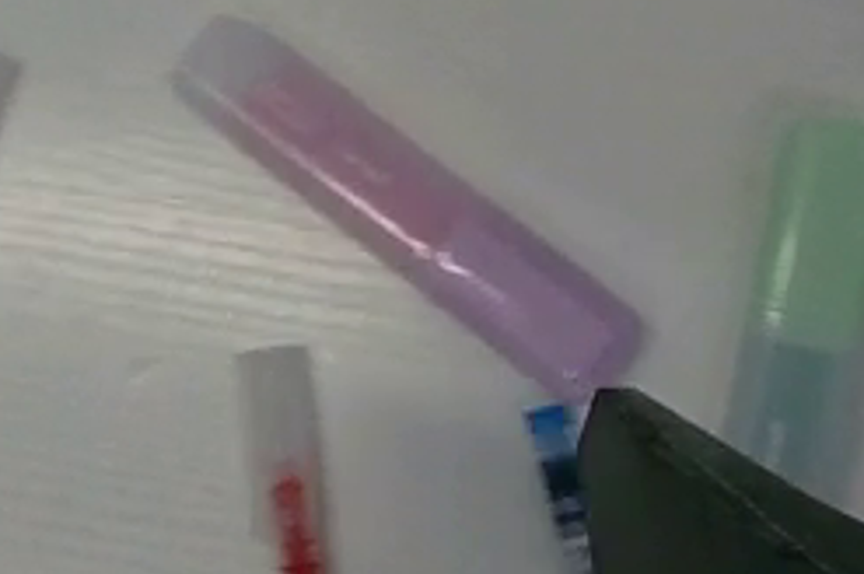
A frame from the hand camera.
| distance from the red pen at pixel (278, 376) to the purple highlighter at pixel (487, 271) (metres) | 0.053 |
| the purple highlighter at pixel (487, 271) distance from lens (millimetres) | 302 |
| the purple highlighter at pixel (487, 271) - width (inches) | 1.0 |
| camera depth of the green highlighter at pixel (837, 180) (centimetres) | 27.8 |
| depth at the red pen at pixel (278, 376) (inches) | 12.3 |
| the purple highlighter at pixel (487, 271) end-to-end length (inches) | 4.8 |
